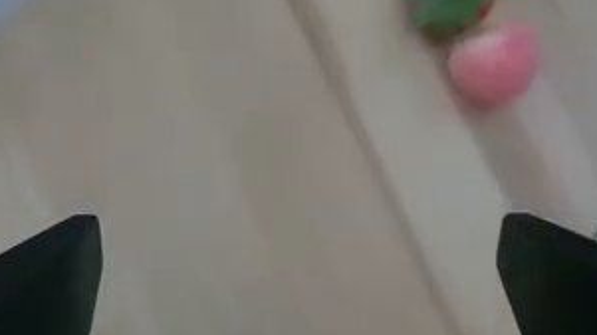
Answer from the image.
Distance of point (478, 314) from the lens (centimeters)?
About 24.6 centimetres.
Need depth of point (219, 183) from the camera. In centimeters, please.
About 23.4 centimetres.
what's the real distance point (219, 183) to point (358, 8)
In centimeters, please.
About 9.9 centimetres.
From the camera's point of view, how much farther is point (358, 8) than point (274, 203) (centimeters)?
About 3.6 centimetres.
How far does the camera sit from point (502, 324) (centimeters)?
About 24.7 centimetres.
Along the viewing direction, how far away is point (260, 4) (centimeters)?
About 26.1 centimetres.
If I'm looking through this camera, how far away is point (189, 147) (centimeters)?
About 23.5 centimetres.
